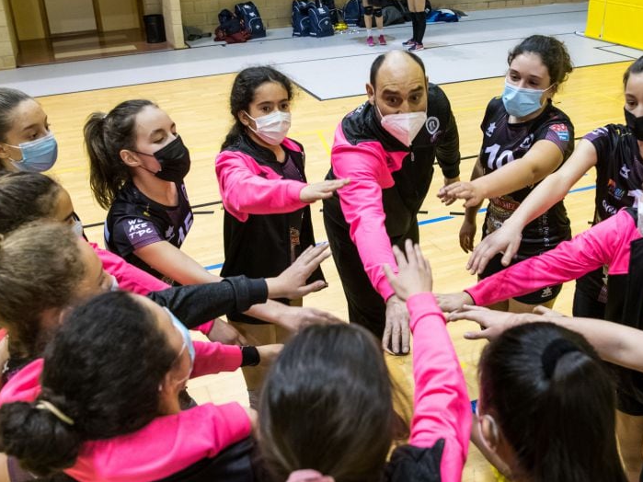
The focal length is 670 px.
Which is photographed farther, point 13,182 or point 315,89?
point 315,89

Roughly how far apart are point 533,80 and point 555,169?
434mm

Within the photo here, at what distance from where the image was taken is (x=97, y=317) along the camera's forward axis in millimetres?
1494

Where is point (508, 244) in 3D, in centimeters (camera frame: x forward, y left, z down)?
(245, -69, 1)

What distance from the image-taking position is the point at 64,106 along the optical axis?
29.6ft

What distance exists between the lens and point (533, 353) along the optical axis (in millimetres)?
1358

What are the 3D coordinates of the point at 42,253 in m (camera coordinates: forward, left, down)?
(1.87, 0.75, 0.03)

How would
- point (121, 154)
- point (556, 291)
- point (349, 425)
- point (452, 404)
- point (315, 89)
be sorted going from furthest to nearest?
point (315, 89) → point (556, 291) → point (121, 154) → point (452, 404) → point (349, 425)

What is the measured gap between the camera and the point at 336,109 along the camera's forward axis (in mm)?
8308

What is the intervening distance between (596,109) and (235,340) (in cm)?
674

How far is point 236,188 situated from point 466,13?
12694mm

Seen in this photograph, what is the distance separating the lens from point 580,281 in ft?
9.57

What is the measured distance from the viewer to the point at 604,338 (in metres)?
1.89

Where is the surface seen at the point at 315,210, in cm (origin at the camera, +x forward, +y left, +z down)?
(591, 5, -27)

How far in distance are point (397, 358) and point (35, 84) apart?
27.4 ft

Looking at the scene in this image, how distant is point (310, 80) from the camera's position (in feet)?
31.5

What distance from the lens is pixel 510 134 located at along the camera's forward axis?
319 centimetres

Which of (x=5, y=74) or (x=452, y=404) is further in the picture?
(x=5, y=74)

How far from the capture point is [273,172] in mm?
2888

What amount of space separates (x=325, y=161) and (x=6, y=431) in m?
5.47

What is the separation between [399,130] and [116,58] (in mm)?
9954

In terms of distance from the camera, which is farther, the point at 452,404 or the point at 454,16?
the point at 454,16

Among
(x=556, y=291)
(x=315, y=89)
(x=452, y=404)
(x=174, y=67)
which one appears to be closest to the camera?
(x=452, y=404)
